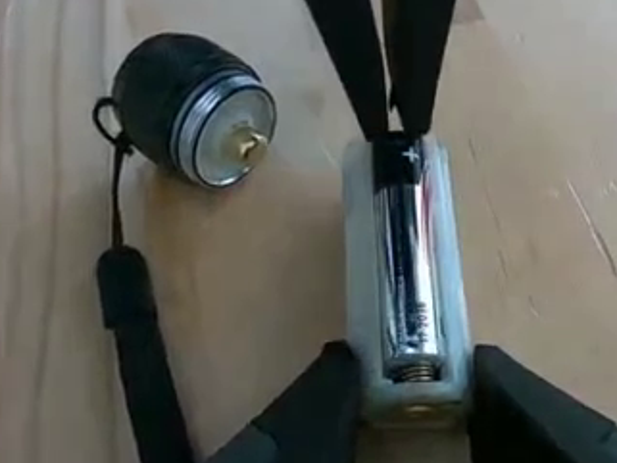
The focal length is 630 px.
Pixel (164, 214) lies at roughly 13.7 centimetres from the camera.
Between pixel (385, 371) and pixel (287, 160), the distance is 6.4 centimetres.
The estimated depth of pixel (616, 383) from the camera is 10.3 centimetres.
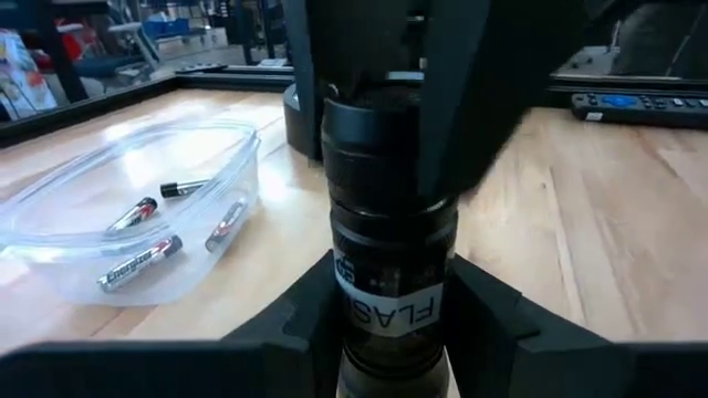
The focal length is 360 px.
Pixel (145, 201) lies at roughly 23.4 centimetres from the camera.
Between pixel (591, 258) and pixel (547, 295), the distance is 4.2 centimetres.
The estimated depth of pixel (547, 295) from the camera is 16.4 centimetres.
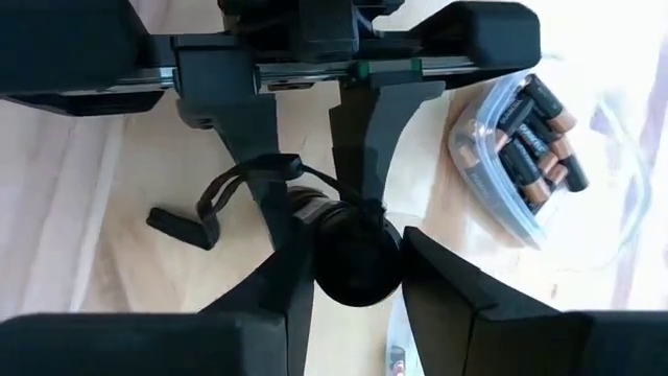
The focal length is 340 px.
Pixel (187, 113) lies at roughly 10.8 centimetres from the camera.
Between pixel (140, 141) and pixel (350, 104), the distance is 10.9 centimetres.
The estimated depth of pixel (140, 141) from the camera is 17.1 centimetres.
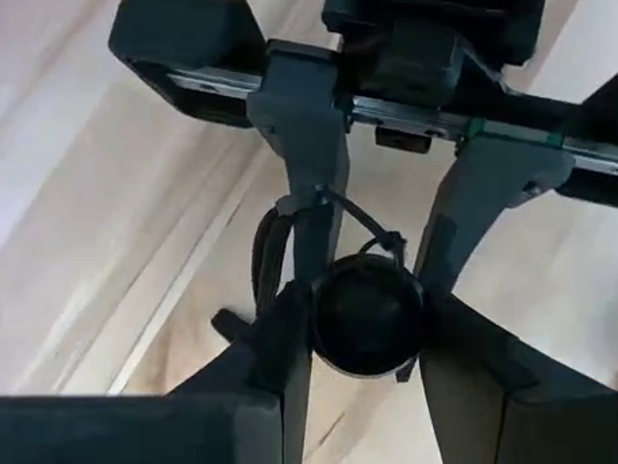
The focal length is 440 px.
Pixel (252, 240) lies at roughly 19.9 centimetres from the camera.
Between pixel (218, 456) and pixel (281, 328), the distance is 4.2 centimetres.
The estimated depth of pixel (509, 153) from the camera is 11.3 centimetres.
